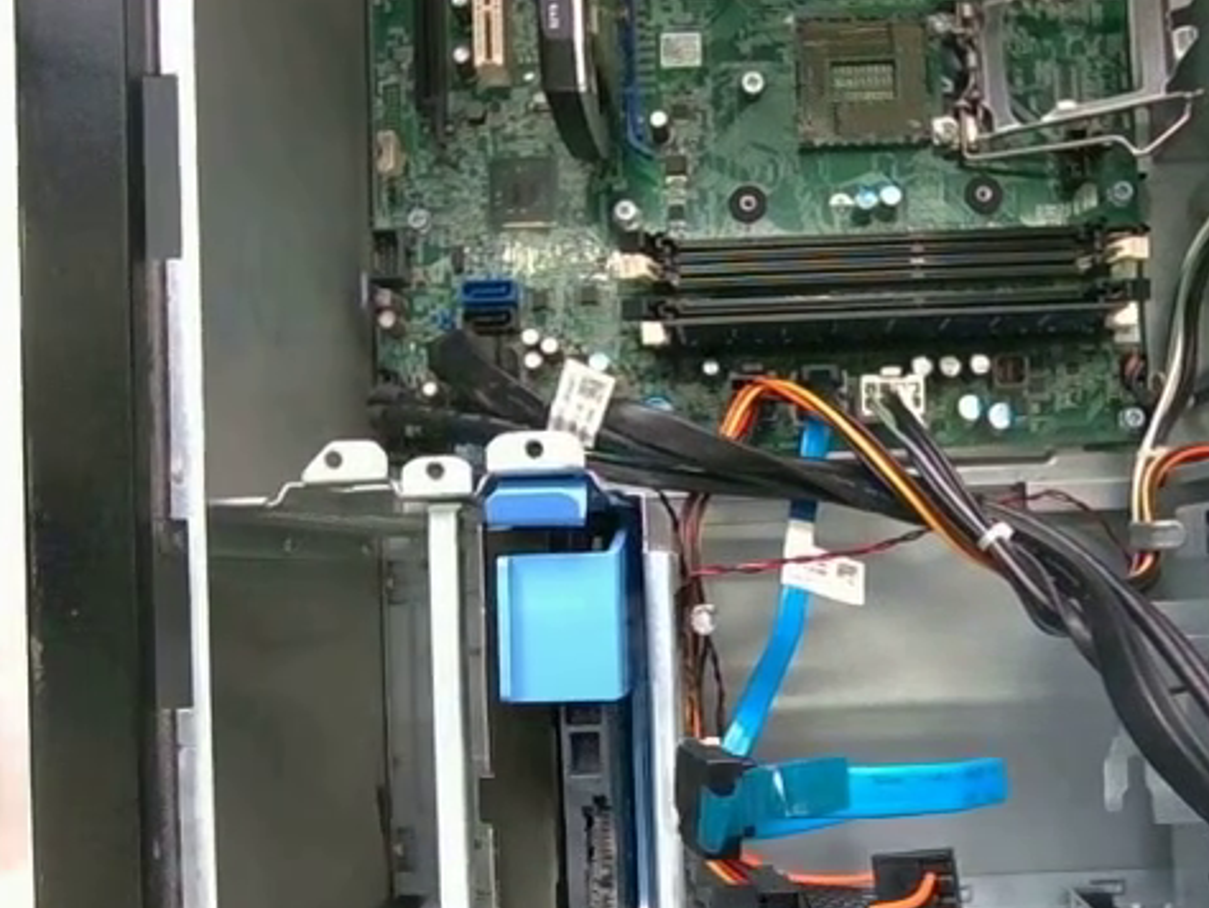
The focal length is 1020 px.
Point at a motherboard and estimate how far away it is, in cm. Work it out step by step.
Position in the image: (674, 164)
Edges: (376, 186), (1138, 186)
Size in the image = 1138 − 376 = 762 px
Physical size ≈ 24.2 cm
Depth = focal length × physical size / size in the image = 1020 × 24.2 / 762 = 32.4 cm
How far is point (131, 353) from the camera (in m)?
0.165
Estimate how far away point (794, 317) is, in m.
0.296
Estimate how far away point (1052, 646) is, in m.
0.334
